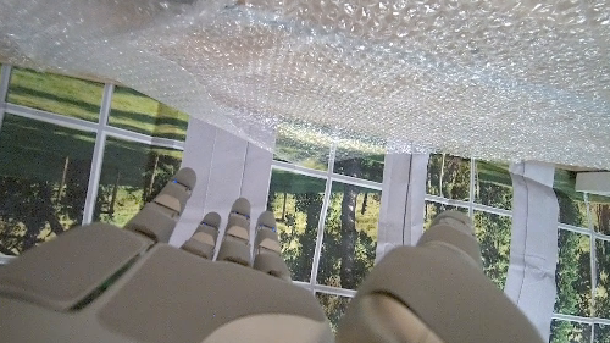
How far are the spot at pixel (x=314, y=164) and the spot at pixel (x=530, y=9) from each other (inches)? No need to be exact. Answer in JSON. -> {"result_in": 14}
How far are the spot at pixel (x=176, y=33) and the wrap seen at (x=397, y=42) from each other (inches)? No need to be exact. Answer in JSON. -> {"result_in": 7}
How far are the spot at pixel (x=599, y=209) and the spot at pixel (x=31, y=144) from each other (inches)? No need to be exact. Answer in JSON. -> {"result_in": 49}
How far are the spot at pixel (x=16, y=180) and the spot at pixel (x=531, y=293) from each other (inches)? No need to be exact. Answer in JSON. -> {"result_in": 40}
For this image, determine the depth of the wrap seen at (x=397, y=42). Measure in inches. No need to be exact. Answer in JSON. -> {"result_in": 9}
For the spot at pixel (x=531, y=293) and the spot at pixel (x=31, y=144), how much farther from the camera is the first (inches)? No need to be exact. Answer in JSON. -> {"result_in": 11}
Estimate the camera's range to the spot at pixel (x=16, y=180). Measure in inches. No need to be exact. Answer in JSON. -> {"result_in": 14}
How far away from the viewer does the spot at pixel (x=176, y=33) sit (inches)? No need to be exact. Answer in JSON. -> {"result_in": 9}
